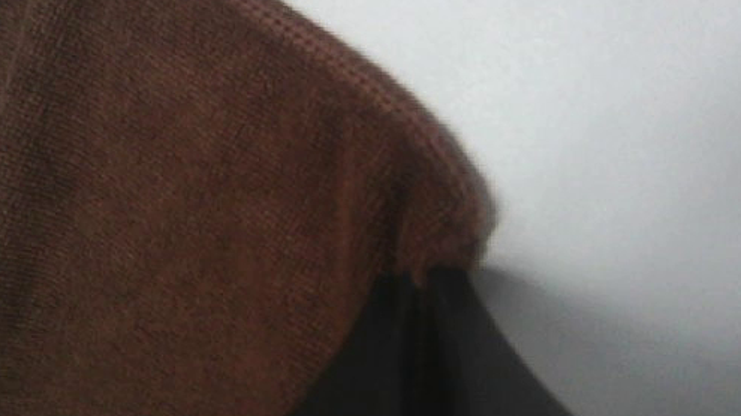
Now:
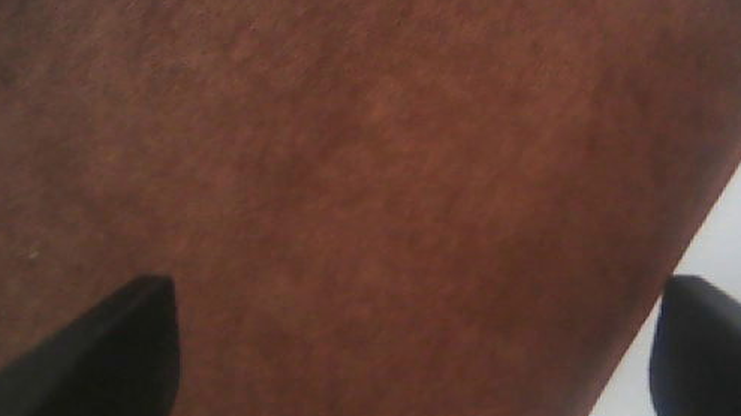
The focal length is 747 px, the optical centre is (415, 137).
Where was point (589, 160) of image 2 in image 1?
out of view
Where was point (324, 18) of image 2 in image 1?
out of view
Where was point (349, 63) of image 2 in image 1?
out of view
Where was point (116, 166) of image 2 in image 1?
out of view
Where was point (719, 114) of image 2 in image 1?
out of view
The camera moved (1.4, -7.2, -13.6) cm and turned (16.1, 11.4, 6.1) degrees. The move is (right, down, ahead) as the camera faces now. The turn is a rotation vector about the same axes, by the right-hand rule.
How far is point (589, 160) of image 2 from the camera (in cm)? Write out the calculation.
In image 1: out of view, so can't triangulate
Depth by eye ~ 25.4 cm
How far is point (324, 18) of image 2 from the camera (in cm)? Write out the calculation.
In image 1: out of view, so can't triangulate
Depth by eye ~ 28.0 cm
